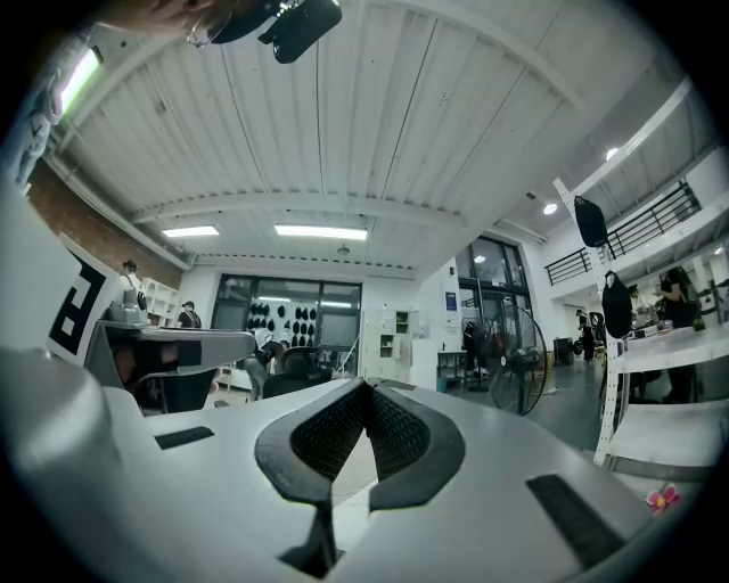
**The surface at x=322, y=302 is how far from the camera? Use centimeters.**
384.2 cm

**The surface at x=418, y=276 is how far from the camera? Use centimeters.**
383.0 cm

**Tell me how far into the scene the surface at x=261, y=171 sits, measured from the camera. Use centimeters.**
151.2 cm

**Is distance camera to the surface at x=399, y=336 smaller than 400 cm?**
yes

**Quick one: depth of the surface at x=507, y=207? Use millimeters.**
1489 mm

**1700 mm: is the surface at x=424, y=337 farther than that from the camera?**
yes

